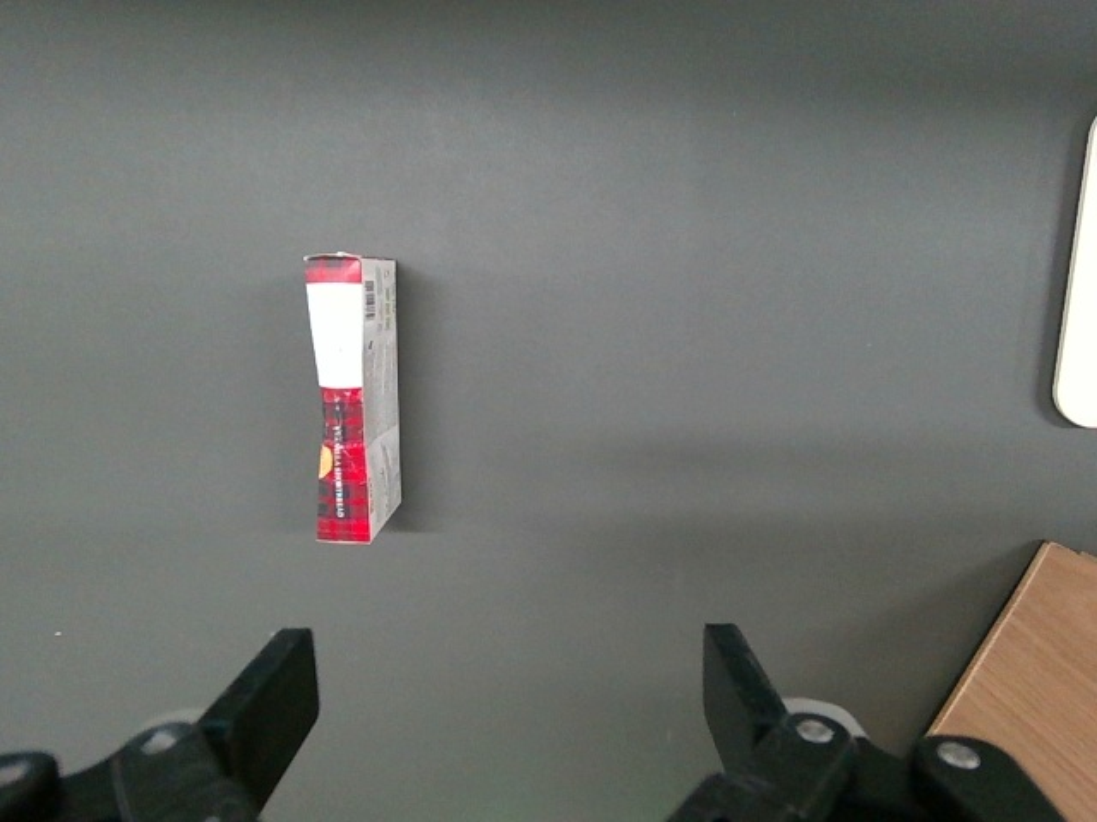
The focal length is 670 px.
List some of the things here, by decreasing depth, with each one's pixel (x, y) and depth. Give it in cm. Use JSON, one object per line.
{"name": "brown wooden block", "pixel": [1029, 690], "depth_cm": 54.8}
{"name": "red plaid box", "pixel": [352, 298], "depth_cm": 44.3}

